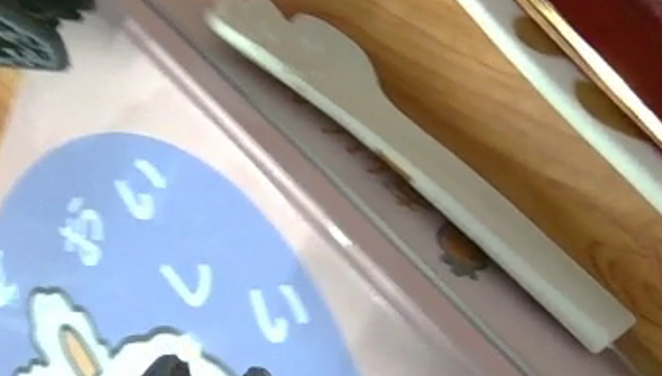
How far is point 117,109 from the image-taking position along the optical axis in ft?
0.675

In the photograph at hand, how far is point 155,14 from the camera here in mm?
208

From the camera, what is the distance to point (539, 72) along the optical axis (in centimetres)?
17.0

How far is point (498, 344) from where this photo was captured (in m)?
0.160

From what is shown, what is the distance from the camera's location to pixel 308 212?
173 mm

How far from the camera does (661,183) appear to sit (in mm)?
162

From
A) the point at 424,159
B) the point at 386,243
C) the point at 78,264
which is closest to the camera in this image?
the point at 386,243

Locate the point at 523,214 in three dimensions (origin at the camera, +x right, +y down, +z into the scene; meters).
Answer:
(0.046, 0.007, 0.207)

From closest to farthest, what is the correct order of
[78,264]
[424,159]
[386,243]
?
1. [386,243]
2. [424,159]
3. [78,264]

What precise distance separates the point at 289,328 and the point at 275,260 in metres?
0.015

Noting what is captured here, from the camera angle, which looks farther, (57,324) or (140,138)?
(57,324)

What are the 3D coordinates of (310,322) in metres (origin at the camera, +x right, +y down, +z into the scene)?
(-0.005, 0.028, 0.174)

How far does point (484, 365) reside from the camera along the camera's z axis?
15.4 cm

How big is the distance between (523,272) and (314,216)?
0.150ft

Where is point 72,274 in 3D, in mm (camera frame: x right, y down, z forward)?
(-72, 24, 224)

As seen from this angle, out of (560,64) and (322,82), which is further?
(322,82)

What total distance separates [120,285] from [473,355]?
0.323 ft

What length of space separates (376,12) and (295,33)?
0.022m

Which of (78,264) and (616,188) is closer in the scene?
(616,188)

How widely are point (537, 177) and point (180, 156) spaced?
85 millimetres

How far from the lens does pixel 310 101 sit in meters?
0.198

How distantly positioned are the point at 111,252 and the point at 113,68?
1.85 inches

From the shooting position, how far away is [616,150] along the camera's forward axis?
16.4 centimetres
